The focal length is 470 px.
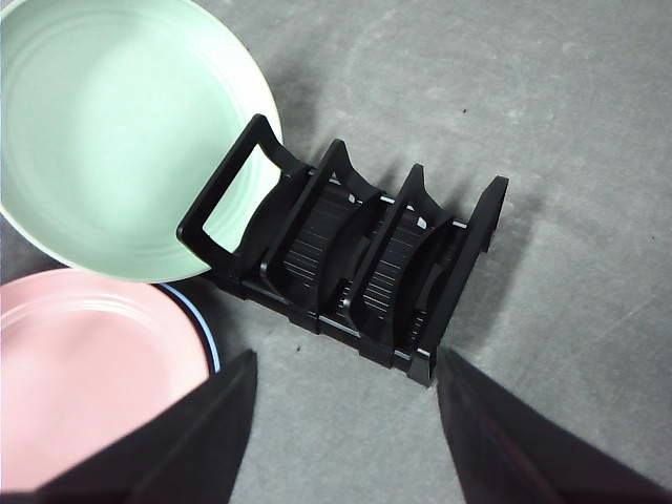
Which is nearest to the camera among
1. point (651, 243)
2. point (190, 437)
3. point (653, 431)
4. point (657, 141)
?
point (190, 437)

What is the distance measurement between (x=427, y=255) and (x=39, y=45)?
275 millimetres

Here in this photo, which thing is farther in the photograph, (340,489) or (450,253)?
(450,253)

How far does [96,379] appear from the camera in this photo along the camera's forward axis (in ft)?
1.118

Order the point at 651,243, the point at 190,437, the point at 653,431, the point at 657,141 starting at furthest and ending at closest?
the point at 657,141, the point at 651,243, the point at 653,431, the point at 190,437

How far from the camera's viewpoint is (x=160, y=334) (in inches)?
13.56

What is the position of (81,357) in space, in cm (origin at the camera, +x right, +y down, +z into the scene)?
(-19.4, 7.9, 35.0)

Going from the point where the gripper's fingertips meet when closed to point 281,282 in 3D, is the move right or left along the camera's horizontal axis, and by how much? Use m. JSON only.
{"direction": "left", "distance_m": 0.040}

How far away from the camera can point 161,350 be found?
0.341m

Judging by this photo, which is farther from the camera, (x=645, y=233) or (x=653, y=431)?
(x=645, y=233)

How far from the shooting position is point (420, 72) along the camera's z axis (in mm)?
425

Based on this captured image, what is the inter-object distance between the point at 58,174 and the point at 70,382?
15.0cm

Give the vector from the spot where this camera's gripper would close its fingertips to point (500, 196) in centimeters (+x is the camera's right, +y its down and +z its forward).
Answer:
(9.0, -6.1, 15.3)

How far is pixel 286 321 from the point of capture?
34.3 cm

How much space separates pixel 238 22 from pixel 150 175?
239mm

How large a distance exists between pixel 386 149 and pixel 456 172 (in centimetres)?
6.1

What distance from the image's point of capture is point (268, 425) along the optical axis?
31.4cm

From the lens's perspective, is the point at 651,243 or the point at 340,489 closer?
the point at 340,489

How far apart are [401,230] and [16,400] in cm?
30.6

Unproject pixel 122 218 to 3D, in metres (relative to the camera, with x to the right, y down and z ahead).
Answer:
(-0.151, -0.022, 0.324)

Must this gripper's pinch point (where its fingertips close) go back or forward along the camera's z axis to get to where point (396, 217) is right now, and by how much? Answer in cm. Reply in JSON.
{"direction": "forward", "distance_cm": 15.9}

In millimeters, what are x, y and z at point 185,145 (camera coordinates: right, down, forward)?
(-116, -77, 348)

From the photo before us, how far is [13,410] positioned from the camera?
0.340 meters

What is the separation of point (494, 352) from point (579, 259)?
90 mm

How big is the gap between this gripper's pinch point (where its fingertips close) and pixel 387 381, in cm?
20.2

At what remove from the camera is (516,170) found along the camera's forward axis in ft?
1.206

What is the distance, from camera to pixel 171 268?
32.4 centimetres
